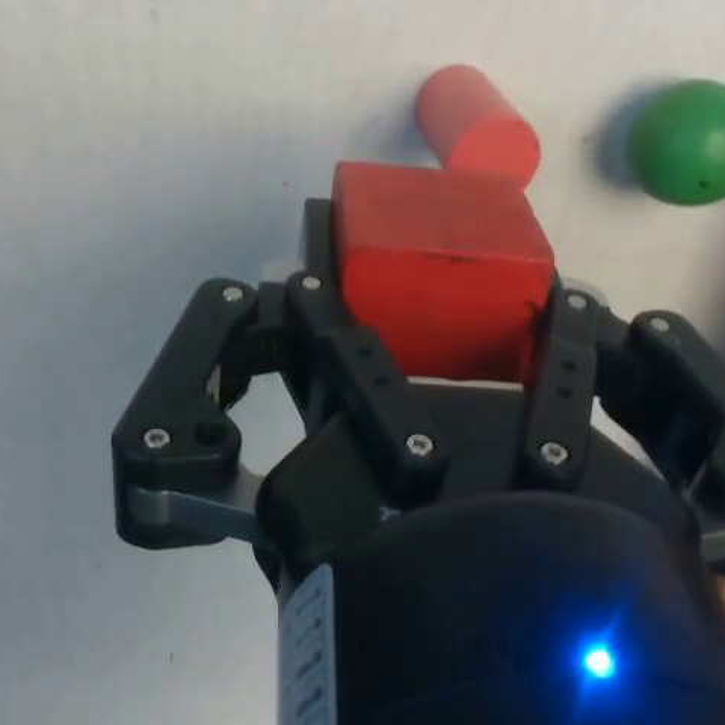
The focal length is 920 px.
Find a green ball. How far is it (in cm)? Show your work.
Location: (697, 136)
Edge pixels: (695, 80), (695, 204)
Size in pixels = 204 - 80 = 124 px
Actual size ≈ 4.1 cm
Distance from the camera = focal length * actual size / size in pixels = 920 * 4.1 / 124 = 30.4 cm
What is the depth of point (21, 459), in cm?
41.1
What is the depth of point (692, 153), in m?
0.305
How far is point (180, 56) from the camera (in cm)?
32.1
